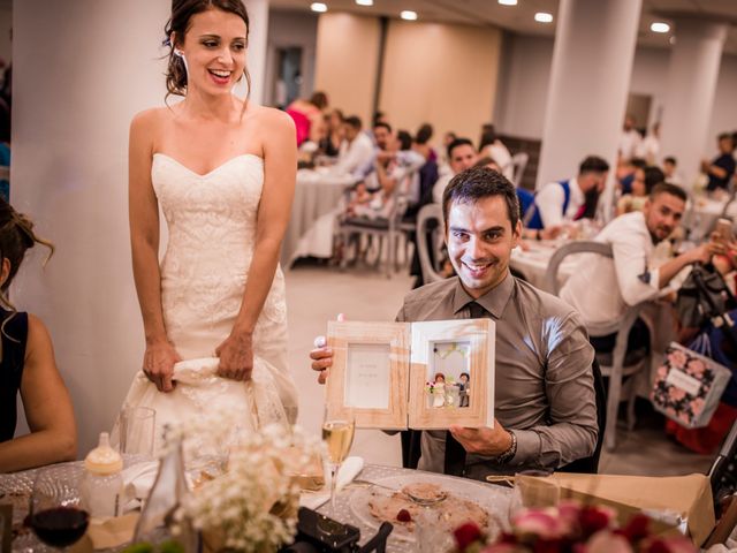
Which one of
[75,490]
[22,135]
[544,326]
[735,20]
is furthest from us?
[735,20]

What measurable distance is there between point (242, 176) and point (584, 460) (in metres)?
1.24

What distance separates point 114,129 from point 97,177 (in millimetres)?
180

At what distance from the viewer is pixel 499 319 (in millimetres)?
2225

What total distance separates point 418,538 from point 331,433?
0.78 ft

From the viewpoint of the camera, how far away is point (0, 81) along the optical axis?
10523 mm

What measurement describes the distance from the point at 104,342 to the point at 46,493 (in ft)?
5.79

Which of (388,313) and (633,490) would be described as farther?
(388,313)

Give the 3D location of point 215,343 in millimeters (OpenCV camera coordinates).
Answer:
(-461, 203, 2574)

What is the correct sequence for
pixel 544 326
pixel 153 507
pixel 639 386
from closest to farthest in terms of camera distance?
pixel 153 507 → pixel 544 326 → pixel 639 386

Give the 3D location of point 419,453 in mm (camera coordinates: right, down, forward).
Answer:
(141, 486, 2344)

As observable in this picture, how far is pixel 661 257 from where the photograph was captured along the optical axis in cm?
559

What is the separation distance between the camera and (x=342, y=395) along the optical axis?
1.73 meters

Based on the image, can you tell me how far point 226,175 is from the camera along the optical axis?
2479mm

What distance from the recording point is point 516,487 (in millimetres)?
1419

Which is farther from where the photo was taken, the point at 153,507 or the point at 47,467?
the point at 47,467

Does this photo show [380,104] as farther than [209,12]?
Yes

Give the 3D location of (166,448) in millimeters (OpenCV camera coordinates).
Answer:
(-293, 250, 1236)

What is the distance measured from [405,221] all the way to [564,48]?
2252mm

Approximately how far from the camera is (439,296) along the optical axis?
2.35 metres

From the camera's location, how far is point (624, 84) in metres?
8.30

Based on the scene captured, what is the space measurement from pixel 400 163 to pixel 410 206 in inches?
31.9

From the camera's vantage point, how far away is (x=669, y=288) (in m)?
4.63
